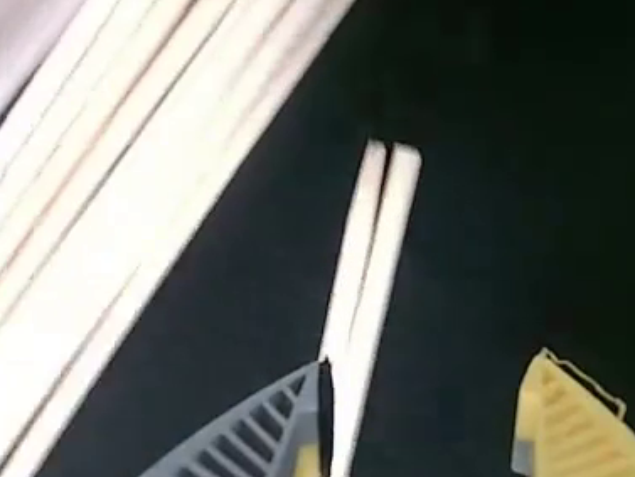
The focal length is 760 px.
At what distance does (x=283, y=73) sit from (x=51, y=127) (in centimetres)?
5.2

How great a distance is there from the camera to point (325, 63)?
0.529 feet

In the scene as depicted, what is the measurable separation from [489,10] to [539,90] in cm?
1.9

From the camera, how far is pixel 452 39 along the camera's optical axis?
0.518 feet

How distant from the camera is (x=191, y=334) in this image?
176mm

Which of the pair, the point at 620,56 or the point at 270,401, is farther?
the point at 620,56

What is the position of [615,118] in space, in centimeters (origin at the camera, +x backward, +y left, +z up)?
(-15.7, -6.2, 2.5)

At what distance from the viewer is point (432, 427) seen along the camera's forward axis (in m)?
0.173

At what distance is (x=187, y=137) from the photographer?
0.548ft

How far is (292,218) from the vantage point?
0.551ft

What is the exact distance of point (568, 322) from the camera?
0.543 feet

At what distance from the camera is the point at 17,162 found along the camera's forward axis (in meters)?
0.172

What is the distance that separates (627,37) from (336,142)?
6.3 cm

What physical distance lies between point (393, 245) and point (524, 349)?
0.038m

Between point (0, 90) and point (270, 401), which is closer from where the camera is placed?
point (270, 401)

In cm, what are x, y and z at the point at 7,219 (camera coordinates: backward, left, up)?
(-17.4, 6.8, 0.4)

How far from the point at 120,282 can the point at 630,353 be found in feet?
0.376

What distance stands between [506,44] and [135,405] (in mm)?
115

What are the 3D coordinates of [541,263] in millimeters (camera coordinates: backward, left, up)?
(-164, -49, -5)

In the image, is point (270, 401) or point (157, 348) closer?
point (270, 401)

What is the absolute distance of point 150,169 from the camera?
16.9 centimetres
